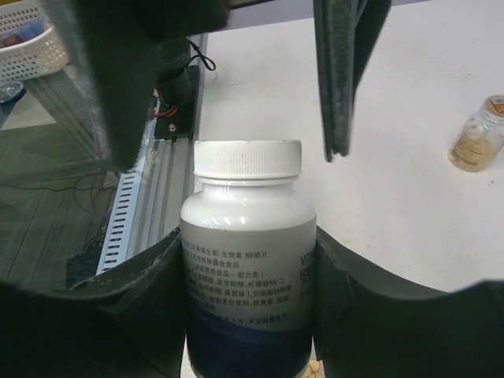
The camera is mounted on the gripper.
Q: For a two-finger grasp, how wide is the cap at <219, 159>?
A: 12 millimeters.
Q: Distance, the cap at <219, 159> to the white basket at <39, 57>?
A: 771 millimeters.
Q: Can u tell how long the cap at <219, 159> is
A: 36 millimeters.
Q: Estimate how far from the lens the cap at <219, 159> is.
A: 97 millimeters.
